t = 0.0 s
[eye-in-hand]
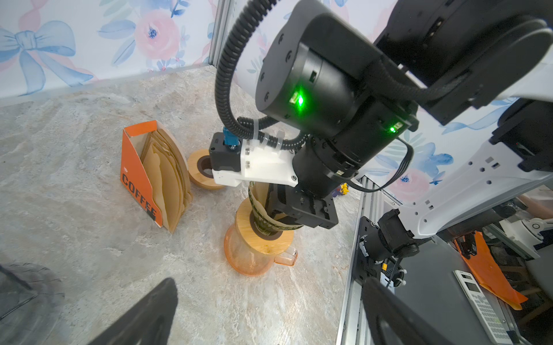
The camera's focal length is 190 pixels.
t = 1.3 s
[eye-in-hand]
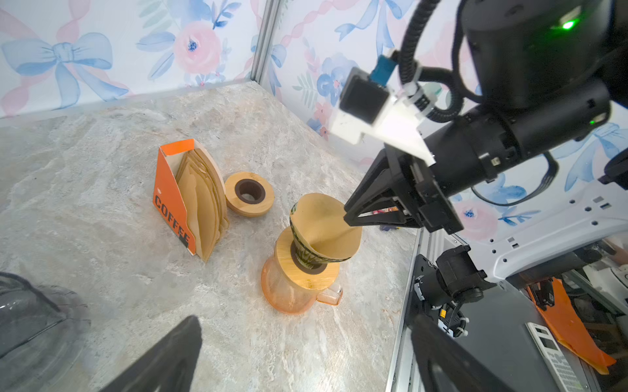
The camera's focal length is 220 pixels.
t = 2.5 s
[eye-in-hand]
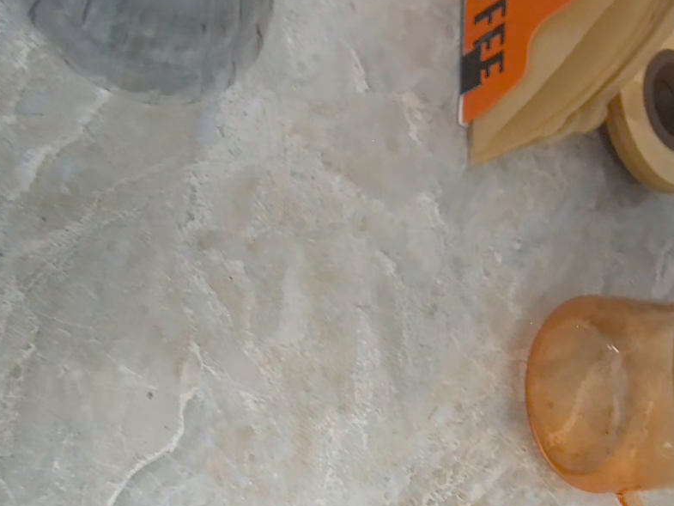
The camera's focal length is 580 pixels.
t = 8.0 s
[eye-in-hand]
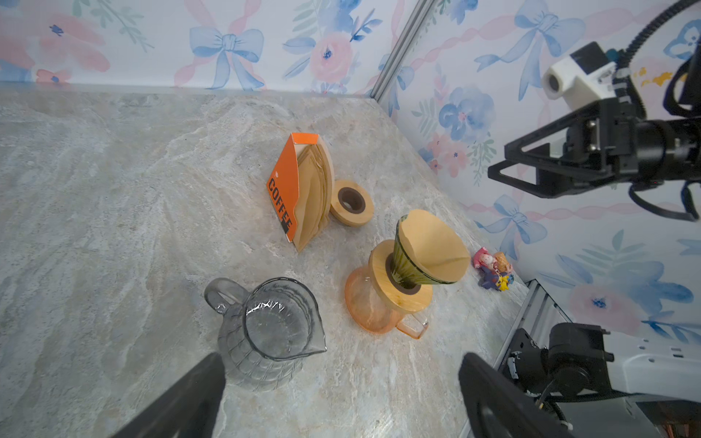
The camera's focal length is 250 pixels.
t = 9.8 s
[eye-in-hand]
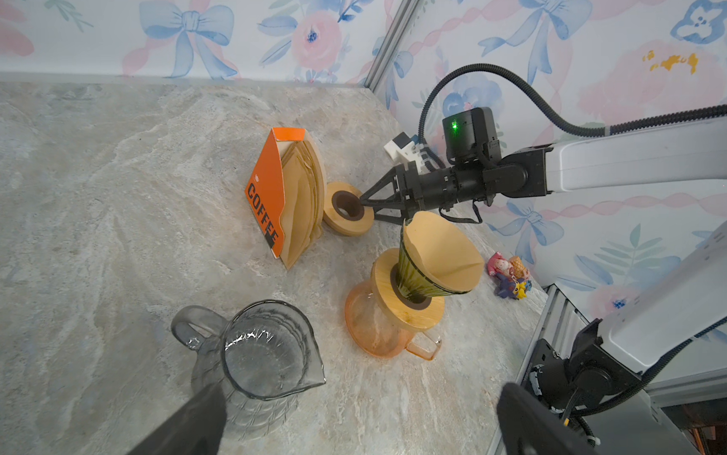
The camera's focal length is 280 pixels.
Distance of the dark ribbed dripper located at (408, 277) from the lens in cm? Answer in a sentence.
The dark ribbed dripper located at (408, 277) sits about 30.1 centimeters away.

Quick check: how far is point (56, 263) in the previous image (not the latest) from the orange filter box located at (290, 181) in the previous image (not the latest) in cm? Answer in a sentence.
It comes to 27.3 centimeters.

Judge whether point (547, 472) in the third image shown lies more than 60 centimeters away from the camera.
Nope

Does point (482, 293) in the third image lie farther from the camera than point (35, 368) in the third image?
Yep

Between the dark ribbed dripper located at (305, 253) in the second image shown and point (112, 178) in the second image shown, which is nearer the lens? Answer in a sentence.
The dark ribbed dripper located at (305, 253) in the second image shown is nearer.

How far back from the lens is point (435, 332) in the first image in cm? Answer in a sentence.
It's 6.1 centimeters away.

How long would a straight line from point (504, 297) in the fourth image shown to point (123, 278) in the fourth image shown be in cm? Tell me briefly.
About 71.3 centimeters.

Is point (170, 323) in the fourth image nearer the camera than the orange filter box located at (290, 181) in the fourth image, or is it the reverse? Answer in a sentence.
Point (170, 323) in the fourth image is nearer.

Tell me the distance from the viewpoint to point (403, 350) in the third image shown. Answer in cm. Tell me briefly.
Close to 30.1 centimeters.

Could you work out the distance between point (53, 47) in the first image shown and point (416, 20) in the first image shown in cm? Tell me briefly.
Close to 60.8 centimeters.

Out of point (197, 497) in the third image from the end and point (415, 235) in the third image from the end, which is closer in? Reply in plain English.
Point (197, 497) in the third image from the end, I think.

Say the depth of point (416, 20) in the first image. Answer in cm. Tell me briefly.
13.2 centimeters from the camera.

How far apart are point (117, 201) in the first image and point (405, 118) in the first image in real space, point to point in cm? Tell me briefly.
Close to 42.2 centimeters.

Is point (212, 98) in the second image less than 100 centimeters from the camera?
Yep

